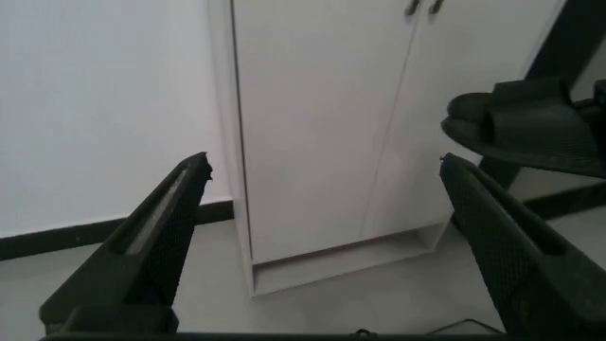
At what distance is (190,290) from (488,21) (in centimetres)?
86.0

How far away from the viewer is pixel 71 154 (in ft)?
2.327

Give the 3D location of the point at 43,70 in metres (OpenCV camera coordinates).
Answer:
(-0.504, -0.203, 0.599)

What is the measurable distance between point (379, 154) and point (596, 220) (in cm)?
102.3

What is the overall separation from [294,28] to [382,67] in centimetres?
16.2

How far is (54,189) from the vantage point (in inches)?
29.29

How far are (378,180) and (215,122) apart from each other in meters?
0.419

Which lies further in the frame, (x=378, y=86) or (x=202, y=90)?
(x=202, y=90)

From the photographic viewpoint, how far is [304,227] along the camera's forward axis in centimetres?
67.2

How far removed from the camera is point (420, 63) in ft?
1.661

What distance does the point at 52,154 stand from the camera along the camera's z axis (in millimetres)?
696

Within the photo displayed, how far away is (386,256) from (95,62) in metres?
0.879

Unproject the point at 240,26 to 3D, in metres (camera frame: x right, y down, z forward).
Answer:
(-0.074, -0.184, 0.384)

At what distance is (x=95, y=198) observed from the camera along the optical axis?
0.792 meters

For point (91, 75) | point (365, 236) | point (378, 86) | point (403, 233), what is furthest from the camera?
point (403, 233)

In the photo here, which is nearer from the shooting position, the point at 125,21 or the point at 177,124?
the point at 125,21

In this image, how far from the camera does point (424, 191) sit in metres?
0.728

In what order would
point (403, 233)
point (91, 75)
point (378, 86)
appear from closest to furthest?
1. point (378, 86)
2. point (91, 75)
3. point (403, 233)

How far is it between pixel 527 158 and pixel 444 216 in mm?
583

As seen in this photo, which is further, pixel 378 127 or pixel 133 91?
pixel 133 91

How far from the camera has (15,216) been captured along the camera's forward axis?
29.62 inches

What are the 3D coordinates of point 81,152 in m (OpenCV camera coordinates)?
(-0.509, -0.049, 0.714)

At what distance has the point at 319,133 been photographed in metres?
0.526
